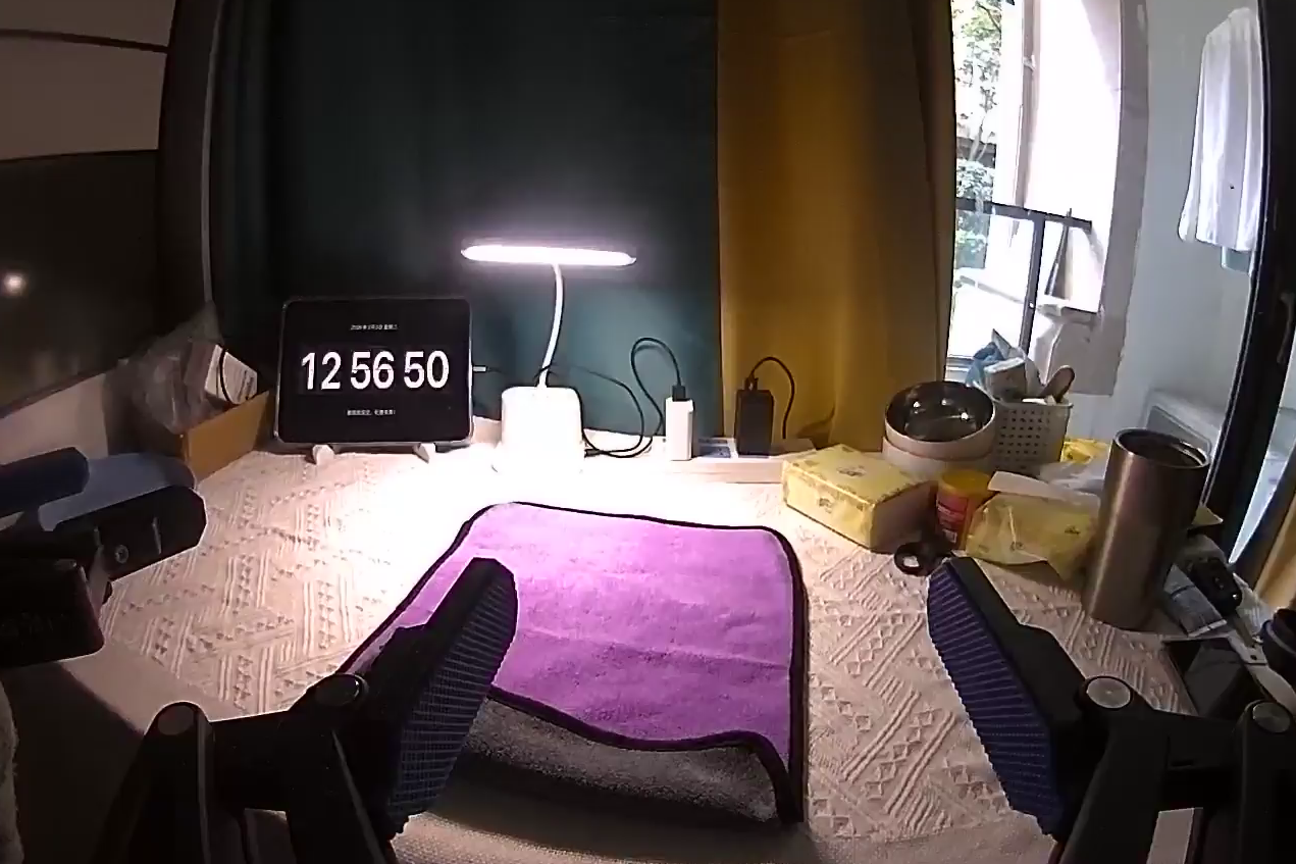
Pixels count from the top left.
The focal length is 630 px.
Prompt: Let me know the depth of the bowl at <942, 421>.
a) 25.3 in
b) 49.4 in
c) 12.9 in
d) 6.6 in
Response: a

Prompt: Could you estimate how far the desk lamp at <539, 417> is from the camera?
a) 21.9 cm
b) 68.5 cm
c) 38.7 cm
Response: b

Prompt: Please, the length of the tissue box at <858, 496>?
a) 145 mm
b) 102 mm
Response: a

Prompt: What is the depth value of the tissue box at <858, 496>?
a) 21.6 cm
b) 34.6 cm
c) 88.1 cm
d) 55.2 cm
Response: d

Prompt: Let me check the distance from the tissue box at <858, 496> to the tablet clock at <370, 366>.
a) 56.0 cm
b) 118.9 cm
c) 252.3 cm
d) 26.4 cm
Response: a

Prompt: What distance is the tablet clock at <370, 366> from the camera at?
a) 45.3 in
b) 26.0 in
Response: b

